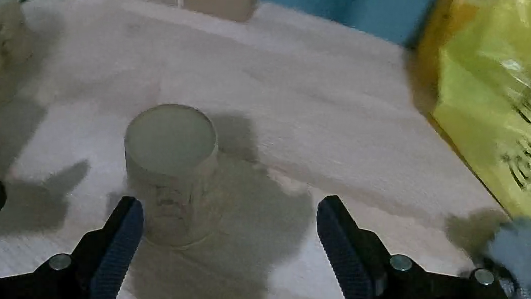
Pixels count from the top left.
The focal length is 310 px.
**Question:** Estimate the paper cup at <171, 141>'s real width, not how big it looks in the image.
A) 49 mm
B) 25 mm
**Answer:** A

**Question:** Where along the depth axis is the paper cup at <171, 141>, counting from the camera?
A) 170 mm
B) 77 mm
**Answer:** A

